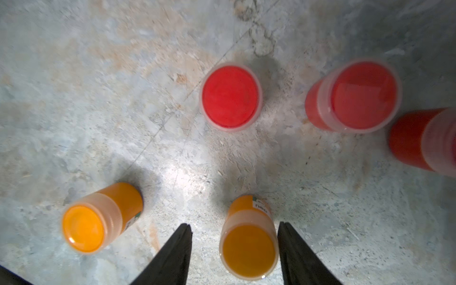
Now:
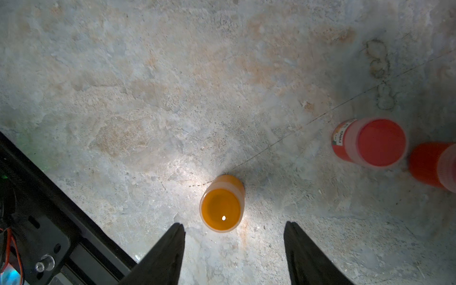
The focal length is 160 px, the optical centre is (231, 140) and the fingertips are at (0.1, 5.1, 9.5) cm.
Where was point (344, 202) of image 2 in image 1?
[249, 177]
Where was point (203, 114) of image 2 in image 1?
[75, 122]
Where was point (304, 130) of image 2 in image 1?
[183, 108]
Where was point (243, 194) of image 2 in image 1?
[141, 199]
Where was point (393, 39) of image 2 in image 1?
out of view
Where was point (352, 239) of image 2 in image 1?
[268, 217]
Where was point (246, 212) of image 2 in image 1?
[149, 219]
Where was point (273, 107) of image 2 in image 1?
[144, 91]
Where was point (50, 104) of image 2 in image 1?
out of view
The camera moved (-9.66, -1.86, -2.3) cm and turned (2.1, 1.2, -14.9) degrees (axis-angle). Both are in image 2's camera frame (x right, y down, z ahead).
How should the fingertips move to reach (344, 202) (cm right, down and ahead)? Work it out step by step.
In image 1: (249, 177)
Lens distortion: small
Without the rotation = (249, 177) rotated by (-2.1, -1.2, 14.9) degrees = (235, 186)
Shift in x = 235 - 344 = -109 px
Pixels from centre = 235 - 231 = 4 px
Depth = (focal length × move right - pixels from centre × move ahead) / shift = (160 × (-9.66) - 4 × (-2.3)) / (-109) = (-1545.6 - (-9.2)) / (-109) = -1536.4 / (-109) = 14.1 cm
Right of the camera ≈ 10.0 cm
Down from the camera ≈ 5.1 cm
From the fingertips = (right, down, depth) - fingertips = (10.0, 5.1, 14.1) - (0.1, 5.1, 9.5) = (9.9, 0.0, 4.6) cm
Between the fingers? no
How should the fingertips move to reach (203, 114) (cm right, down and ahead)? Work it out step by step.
In image 1: (75, 122)
Lens distortion: small
Without the rotation = (75, 122) rotated by (-2.1, -1.2, 14.9) degrees = (79, 87)
Shift in x = 79 - 203 = -124 px
Pixels from centre = 79 - 231 = -152 px
Depth = (focal length × move right - pixels from centre × move ahead) / shift = (160 × (-9.66) - (-152) × (-2.3)) / (-124) = (-1545.6 - 349.6) / (-124) = -1895.2 / (-124) = 15.3 cm
Right of the camera = (x - centre x) × depth / focal length = (203 - 231) × 15.3 / 160 = -2.7 cm
Down from the camera = (y - centre y) × depth / focal length = (114 - 140) × 15.3 / 160 = -2.5 cm
From the fingertips = (right, down, depth) - fingertips = (-2.7, -2.5, 15.3) - (0.1, 5.1, 9.5) = (-2.8, -7.6, 5.8) cm
Between the fingers? no
